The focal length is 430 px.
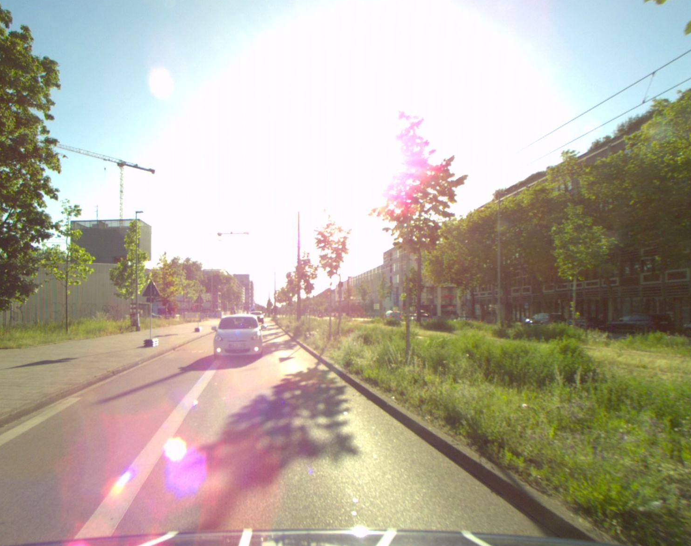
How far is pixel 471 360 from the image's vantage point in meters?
10.0

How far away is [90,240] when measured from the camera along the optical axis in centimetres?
5008

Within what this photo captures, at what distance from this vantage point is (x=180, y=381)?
956cm

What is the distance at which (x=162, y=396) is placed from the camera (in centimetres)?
788

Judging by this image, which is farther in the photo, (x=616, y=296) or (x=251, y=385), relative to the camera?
(x=616, y=296)

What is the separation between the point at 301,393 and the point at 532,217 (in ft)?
164

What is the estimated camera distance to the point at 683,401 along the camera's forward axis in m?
6.86

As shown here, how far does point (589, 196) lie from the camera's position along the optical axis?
41.8 m

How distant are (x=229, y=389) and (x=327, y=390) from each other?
2102 millimetres

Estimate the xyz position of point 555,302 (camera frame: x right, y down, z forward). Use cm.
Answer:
(2924, 490, 7116)

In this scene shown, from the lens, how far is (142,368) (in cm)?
1181

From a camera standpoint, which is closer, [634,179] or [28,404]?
[28,404]

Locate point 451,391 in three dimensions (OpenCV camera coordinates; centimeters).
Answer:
(168, 204, 767)

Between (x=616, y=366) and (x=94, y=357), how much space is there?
15.0m

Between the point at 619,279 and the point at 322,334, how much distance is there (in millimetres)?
43112

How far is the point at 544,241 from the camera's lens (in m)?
46.3

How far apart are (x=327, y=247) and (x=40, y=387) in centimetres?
1400

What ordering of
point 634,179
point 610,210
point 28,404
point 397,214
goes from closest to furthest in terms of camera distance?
point 28,404, point 397,214, point 634,179, point 610,210

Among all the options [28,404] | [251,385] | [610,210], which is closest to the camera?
[28,404]

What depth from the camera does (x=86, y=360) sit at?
474 inches

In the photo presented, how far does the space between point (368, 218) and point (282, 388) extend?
4.29 metres

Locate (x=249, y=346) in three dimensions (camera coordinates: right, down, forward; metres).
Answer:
(-3.37, 2.53, 14.10)

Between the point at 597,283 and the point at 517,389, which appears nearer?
the point at 517,389
